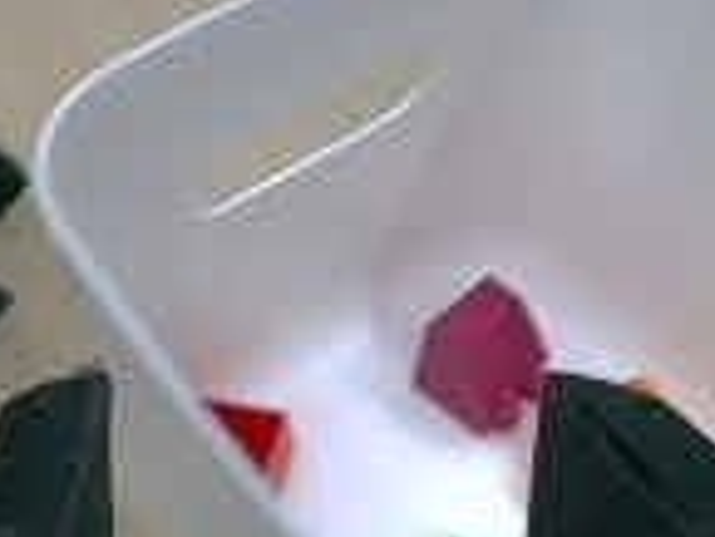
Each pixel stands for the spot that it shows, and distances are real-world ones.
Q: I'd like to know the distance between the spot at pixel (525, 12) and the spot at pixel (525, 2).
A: 0.3 centimetres
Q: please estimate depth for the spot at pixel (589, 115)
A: 33.0 centimetres
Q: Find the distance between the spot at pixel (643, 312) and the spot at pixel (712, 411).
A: 3.8 centimetres
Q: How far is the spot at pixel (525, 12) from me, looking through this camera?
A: 31.4 centimetres
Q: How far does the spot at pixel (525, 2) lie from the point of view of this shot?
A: 31.2 centimetres
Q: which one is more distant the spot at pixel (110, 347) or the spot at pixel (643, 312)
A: the spot at pixel (643, 312)
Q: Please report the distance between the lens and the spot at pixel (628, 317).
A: 35.9 centimetres
